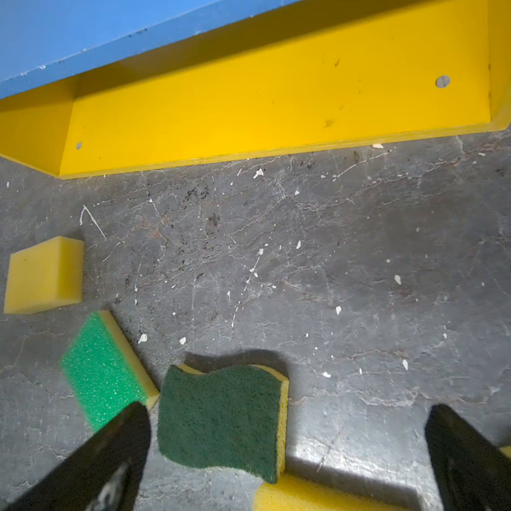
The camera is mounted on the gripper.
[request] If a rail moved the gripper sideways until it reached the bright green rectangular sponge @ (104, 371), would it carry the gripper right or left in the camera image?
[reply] Left.
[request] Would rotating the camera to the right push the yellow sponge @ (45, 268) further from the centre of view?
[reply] Yes.
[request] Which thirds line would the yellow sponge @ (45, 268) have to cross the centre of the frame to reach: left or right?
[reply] Right.
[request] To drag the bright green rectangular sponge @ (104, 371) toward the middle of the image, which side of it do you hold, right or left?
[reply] Right.
